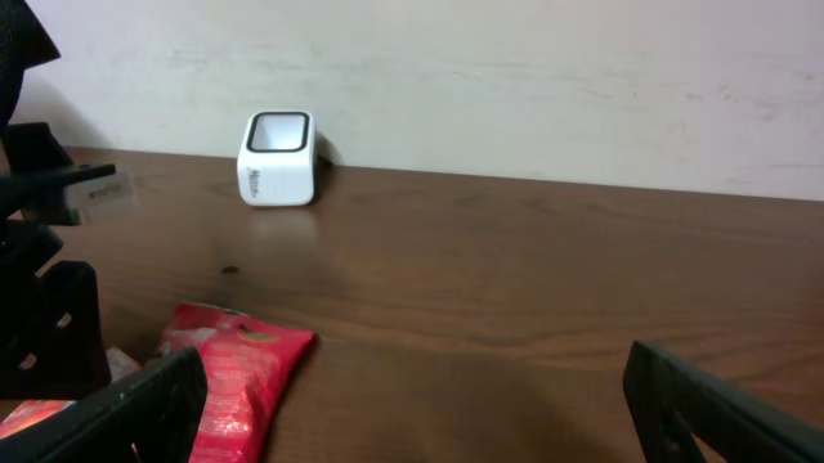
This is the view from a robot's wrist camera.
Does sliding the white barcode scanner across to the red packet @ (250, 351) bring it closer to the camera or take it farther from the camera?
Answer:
closer
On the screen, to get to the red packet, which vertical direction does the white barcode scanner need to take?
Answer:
down
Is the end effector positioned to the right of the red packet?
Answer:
yes
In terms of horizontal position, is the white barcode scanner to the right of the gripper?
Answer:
no
